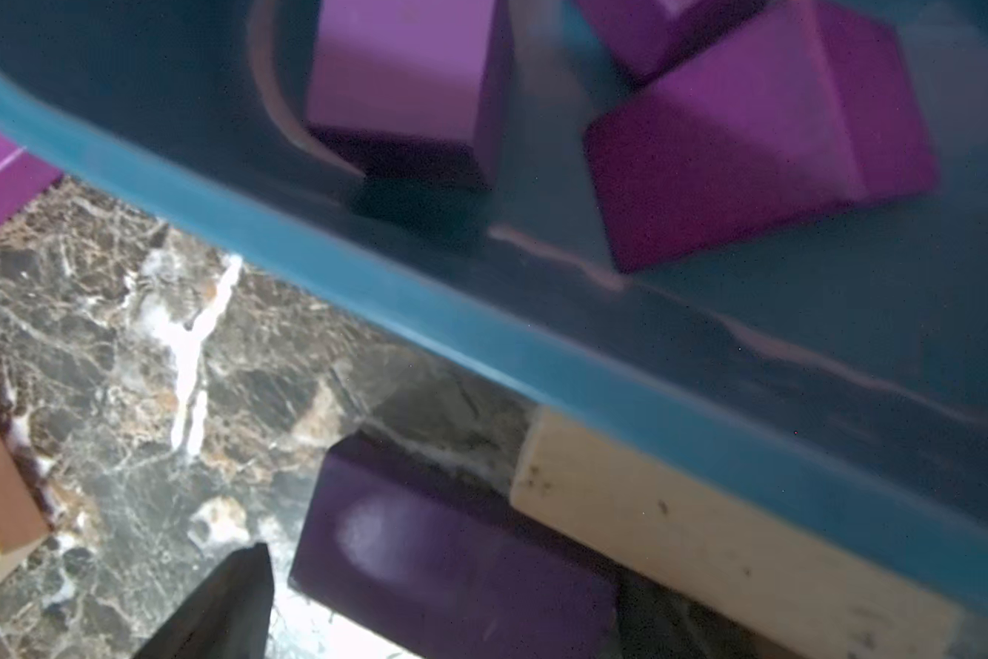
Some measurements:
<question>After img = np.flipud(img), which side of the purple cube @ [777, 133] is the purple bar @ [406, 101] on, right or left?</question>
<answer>left</answer>
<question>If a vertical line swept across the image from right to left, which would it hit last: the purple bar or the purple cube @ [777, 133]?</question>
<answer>the purple bar</answer>
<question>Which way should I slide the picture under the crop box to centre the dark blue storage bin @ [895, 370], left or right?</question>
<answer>left</answer>
